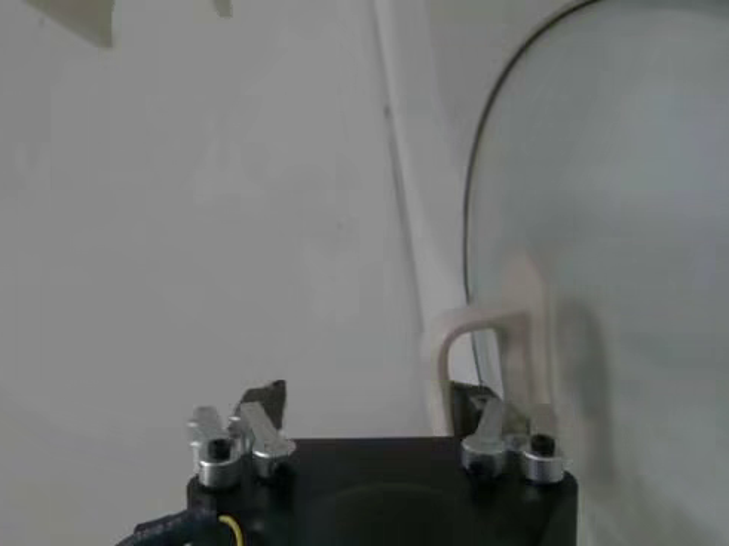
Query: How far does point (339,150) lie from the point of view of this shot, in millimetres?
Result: Point (339,150) sits about 500 millimetres away.
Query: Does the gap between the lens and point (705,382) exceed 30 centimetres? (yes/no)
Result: no
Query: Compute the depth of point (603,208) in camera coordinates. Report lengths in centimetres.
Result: Its depth is about 17.7 centimetres.
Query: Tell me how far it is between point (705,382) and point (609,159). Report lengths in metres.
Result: Close to 0.076 metres.
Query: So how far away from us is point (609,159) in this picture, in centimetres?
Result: It's about 16.8 centimetres away.
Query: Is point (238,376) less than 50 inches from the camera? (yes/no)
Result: yes
